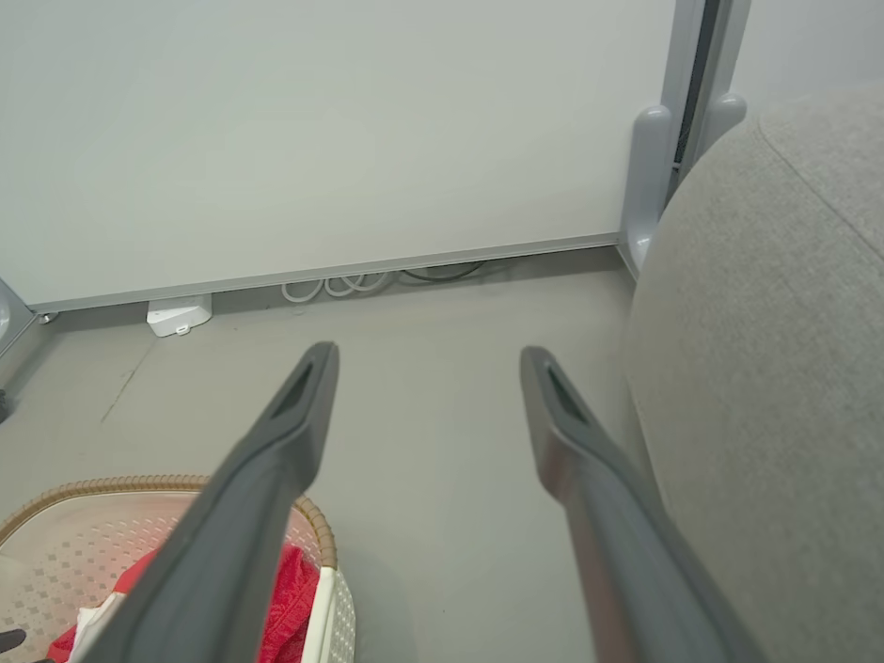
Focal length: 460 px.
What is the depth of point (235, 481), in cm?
7.0
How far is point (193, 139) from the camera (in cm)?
53.3
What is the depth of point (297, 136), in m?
0.531
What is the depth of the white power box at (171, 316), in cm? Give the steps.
Real span ≈ 10.0 cm
Edges: (146, 320), (212, 312)
Apparent span = √((212 − 146)² + (320 − 312)²) = 66 px
Distance from the camera = focal length × real span / apparent span = 460 × 10.0 / 66 = 69.7 cm
